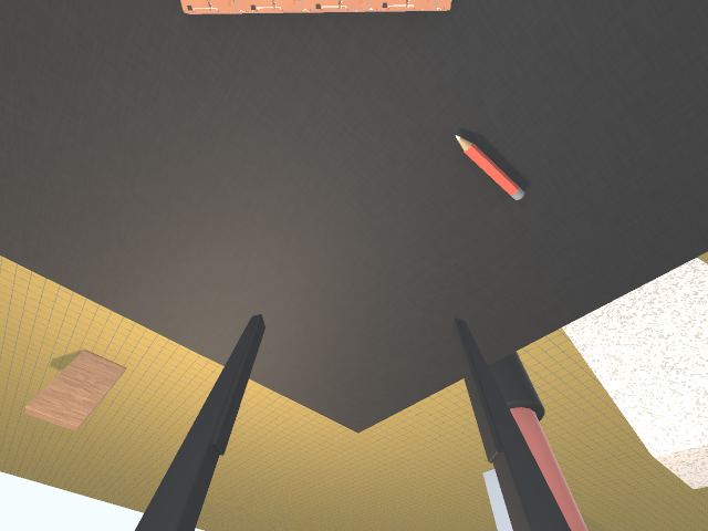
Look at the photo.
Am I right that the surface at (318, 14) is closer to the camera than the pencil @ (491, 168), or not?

Yes

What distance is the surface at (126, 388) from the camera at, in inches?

Its depth is about 68.0 in.

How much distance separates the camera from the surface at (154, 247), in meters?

The surface at (154, 247) sits about 0.380 m away.

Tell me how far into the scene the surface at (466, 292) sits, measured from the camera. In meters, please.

Roughly 0.389 m from the viewpoint.

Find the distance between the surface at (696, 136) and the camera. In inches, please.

I'd say 10.6 in.

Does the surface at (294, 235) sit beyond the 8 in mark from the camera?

Yes

